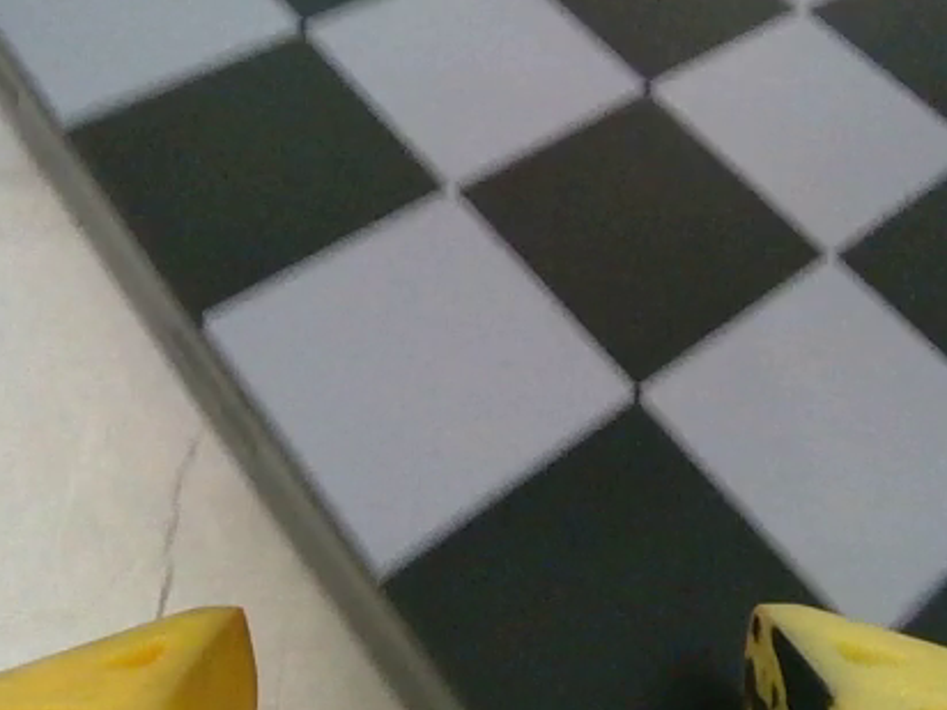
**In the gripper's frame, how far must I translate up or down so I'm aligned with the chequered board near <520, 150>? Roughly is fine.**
3 centimetres up.

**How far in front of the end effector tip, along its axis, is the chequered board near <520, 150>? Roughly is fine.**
About 7 centimetres.

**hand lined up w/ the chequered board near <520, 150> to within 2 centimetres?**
No.

